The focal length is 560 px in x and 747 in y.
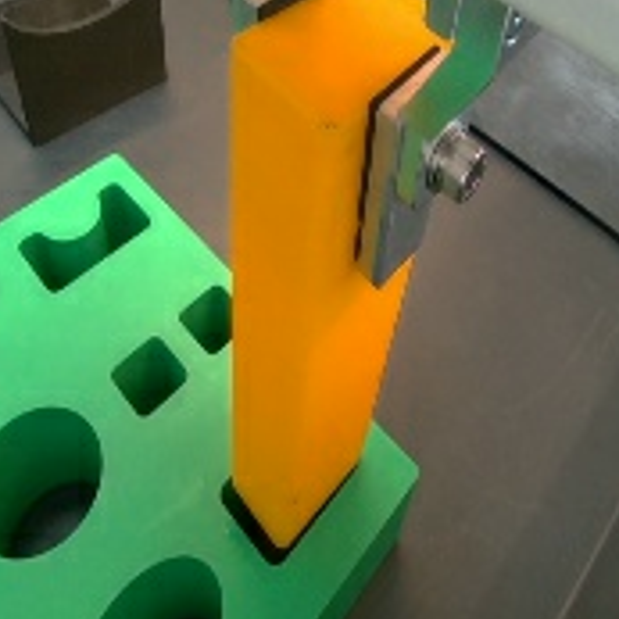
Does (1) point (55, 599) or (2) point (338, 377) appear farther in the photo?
(1) point (55, 599)

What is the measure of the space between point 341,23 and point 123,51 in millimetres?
357

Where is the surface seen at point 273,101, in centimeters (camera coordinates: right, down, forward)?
(-0.8, -3.3, 11.8)

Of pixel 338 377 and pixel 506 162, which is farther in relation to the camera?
pixel 506 162

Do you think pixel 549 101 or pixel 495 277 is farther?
pixel 549 101

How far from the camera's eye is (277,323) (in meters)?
0.15

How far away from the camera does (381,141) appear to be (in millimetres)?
116

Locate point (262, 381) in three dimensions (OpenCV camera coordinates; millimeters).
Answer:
(-14, 16, 172)

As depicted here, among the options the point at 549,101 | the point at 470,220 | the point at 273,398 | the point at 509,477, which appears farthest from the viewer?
the point at 549,101

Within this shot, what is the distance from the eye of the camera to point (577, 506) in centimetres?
29.7

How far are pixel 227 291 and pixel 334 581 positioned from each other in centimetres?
12.5

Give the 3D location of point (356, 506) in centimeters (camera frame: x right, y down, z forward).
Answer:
(1.9, 6.1, 23.3)

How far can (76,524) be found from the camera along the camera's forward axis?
27.0 centimetres

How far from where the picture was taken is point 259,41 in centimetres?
12.2

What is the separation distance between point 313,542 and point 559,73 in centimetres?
35.5

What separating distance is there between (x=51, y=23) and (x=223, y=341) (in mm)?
307

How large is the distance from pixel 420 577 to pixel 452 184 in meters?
0.20

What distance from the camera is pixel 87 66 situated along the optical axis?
0.42m

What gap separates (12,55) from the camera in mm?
376

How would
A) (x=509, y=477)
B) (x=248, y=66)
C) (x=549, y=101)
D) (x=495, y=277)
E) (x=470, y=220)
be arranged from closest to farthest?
(x=248, y=66) < (x=509, y=477) < (x=495, y=277) < (x=470, y=220) < (x=549, y=101)

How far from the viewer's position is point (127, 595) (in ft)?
0.69

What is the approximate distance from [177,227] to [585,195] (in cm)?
30.2

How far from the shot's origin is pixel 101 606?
0.20 metres
